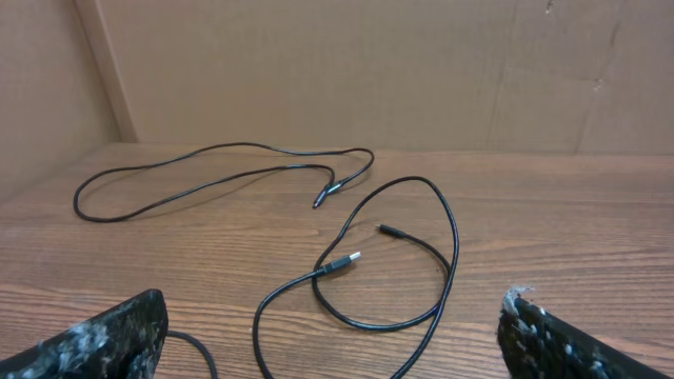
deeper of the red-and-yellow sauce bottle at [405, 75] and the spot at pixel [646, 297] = Not visible.
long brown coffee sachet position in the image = Not in view.
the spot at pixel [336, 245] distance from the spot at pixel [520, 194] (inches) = 10.7
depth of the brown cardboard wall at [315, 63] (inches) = 22.3
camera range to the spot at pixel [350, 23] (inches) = 20.9
